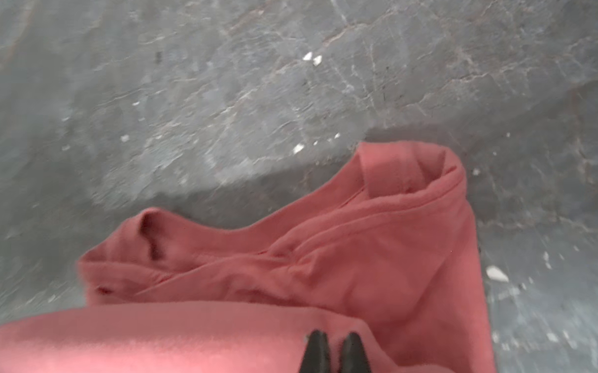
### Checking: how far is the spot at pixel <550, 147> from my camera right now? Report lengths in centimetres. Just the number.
13.9

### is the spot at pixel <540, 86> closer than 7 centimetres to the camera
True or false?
False

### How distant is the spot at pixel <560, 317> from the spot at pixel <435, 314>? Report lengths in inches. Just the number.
2.1

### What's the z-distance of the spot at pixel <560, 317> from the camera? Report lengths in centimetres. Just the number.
13.7

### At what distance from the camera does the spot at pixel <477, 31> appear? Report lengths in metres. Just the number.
0.155

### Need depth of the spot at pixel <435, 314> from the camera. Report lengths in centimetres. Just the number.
15.1

